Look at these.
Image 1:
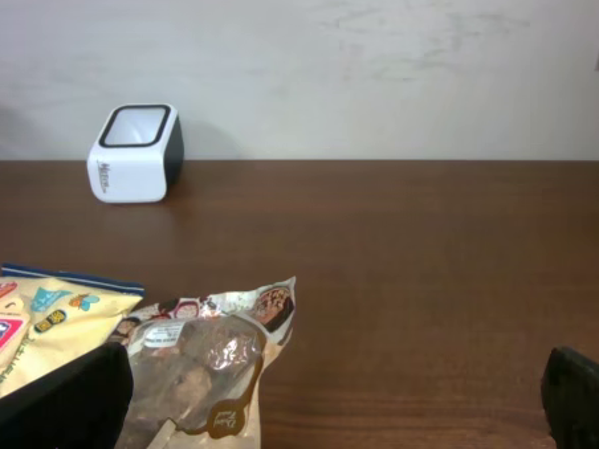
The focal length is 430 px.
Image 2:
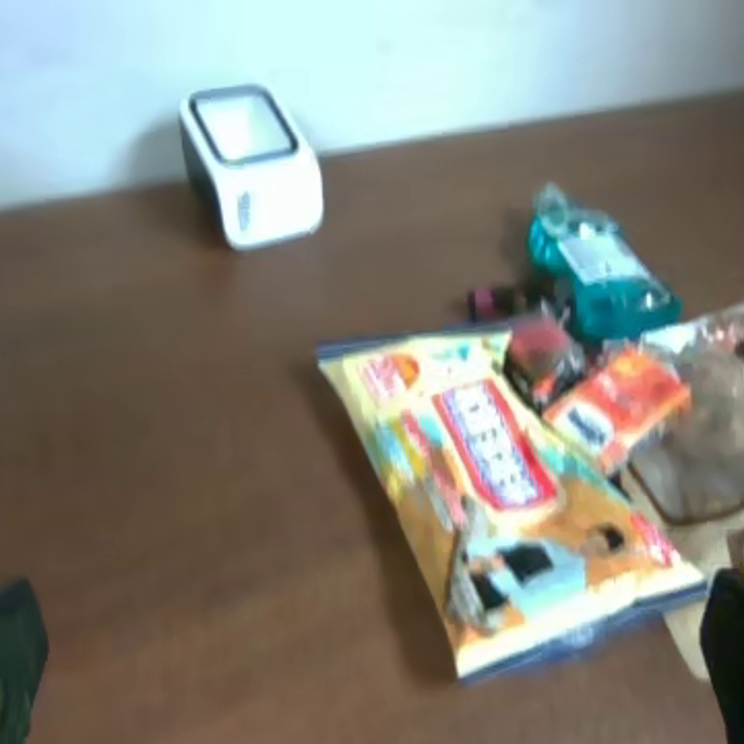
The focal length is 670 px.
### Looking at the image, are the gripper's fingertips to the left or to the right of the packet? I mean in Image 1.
right

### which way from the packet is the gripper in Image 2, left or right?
left

